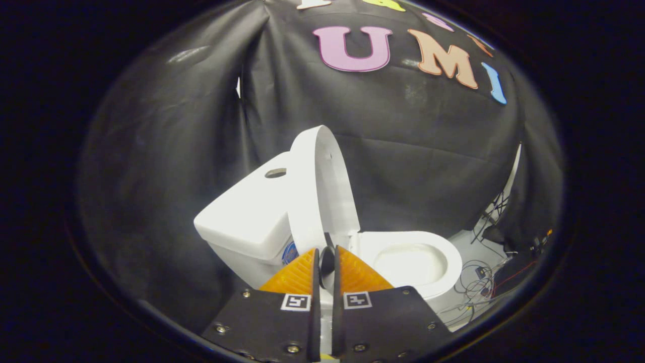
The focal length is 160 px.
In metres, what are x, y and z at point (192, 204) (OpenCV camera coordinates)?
(-0.403, 0.058, 0.374)

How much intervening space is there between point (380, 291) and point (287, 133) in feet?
2.218

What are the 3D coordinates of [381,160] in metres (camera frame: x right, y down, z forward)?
(0.229, -0.132, 0.657)

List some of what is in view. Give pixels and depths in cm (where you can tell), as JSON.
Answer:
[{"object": "white toilet", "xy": [431, 293], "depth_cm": 30.2}, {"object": "lid", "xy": [322, 192]}, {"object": "pale floor", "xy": [463, 241]}, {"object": "blue round sticker", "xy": [289, 253], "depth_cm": 20.5}, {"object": "seat", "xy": [411, 241], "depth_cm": 51.0}, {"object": "small round button", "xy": [275, 173]}]

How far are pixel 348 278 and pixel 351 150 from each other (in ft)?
2.049

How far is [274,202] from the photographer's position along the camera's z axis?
0.230 metres

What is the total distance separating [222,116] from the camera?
0.423m

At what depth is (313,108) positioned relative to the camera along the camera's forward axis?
593mm

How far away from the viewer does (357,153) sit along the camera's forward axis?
26.01 inches

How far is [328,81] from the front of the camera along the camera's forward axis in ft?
1.735

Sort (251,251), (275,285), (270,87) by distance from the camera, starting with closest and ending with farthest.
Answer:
(275,285)
(251,251)
(270,87)

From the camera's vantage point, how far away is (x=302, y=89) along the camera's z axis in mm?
556

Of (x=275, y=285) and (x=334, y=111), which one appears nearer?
(x=275, y=285)

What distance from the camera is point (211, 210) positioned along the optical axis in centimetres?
21.4

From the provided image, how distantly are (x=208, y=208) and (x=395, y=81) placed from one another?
2.461ft

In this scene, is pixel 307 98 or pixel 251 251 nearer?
pixel 251 251

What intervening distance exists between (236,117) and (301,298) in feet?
2.036

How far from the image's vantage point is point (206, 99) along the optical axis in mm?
335
